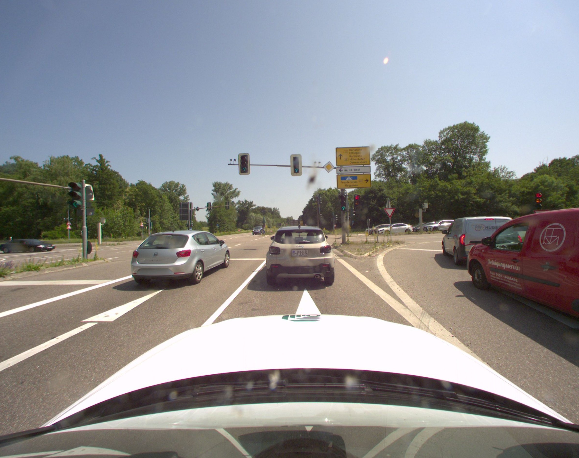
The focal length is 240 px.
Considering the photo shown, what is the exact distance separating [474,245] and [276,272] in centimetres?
494

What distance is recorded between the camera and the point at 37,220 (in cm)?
6026

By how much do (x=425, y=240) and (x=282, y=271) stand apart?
1817 centimetres

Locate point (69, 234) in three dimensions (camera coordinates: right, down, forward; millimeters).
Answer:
(-47656, 1131, 53349)

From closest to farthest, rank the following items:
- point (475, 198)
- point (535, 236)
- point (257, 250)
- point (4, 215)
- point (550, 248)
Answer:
point (550, 248)
point (535, 236)
point (257, 250)
point (475, 198)
point (4, 215)

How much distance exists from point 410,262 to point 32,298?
36.5 ft

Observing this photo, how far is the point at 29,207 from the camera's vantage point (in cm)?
7041

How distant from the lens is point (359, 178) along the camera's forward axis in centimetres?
1632

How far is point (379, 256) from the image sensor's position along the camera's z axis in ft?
36.1

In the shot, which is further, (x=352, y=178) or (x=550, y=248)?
(x=352, y=178)

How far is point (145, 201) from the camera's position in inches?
3119

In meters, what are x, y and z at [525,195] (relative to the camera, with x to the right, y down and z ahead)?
(48.17, -6.80, 46.15)

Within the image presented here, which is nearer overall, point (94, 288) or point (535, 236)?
point (535, 236)

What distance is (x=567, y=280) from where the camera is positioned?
3.22 m

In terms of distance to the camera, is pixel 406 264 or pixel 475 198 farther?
pixel 475 198

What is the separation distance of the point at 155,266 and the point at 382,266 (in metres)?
7.20

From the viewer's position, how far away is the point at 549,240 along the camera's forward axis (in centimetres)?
357

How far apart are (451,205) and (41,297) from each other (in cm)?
5343

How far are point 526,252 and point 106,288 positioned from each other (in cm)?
907

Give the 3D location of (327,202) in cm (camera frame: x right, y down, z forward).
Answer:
(1157, -786, 7041)

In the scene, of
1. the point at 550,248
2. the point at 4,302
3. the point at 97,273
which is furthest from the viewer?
the point at 97,273

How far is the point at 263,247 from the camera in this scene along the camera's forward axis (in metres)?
18.0

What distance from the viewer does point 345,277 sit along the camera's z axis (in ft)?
23.3
